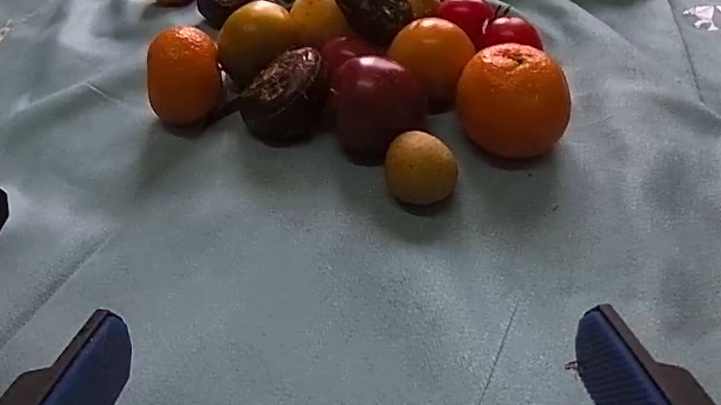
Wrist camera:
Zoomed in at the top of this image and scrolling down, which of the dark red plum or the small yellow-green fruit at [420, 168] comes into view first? the dark red plum
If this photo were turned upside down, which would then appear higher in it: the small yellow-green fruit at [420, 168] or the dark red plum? the small yellow-green fruit
